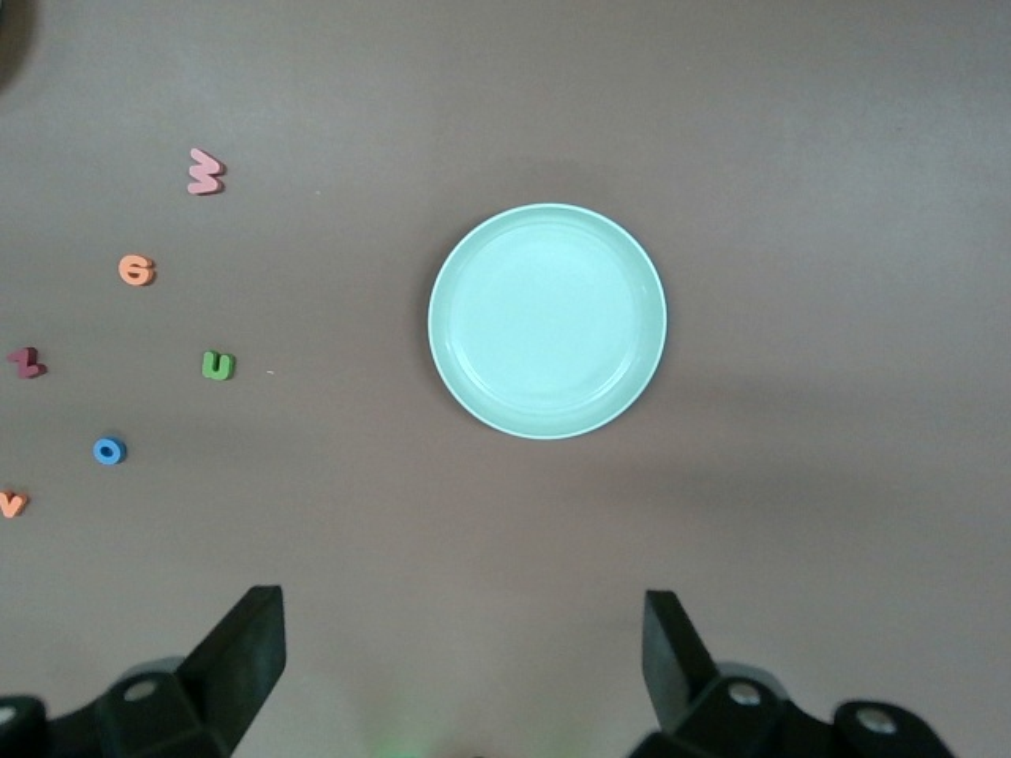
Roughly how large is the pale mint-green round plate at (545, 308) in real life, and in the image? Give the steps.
Actual size ~ 19.7 cm
Opposite edges: (428, 321), (665, 321)
Size in pixels = 665 - 428 = 237 px
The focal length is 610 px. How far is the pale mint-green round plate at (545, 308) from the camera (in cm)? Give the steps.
Distance = focal length * actual size / size in pixels = 610 * 19.7 / 237 = 50.7 cm
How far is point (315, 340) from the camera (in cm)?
53.8
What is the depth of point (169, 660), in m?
0.61
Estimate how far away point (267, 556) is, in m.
0.59
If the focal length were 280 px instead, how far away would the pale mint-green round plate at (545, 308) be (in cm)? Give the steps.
Distance = focal length * actual size / size in pixels = 280 * 19.7 / 237 = 23.3 cm
